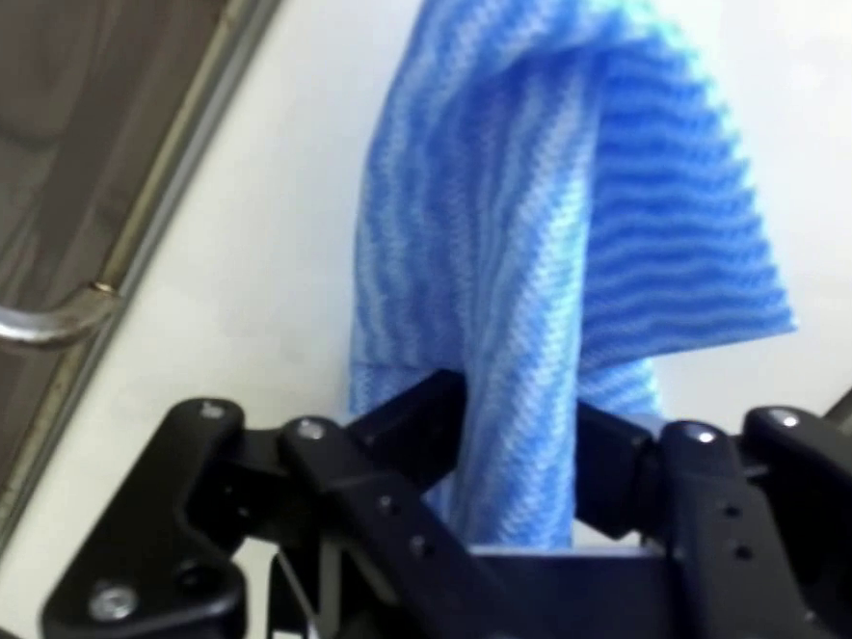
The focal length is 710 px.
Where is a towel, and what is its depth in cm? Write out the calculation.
Position in the image: (418, 208)
Opposite edges: (354, 250), (776, 266)
Size in pixels = √((776 − 354)² + (266 − 250)²) = 422 px
Physical size ≈ 7.9 cm
Distance from the camera = focal length × physical size / size in pixels = 710 × 7.9 / 422 = 13.3 cm
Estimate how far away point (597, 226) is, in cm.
13.8
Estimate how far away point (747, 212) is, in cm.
12.7
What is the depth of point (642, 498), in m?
0.10
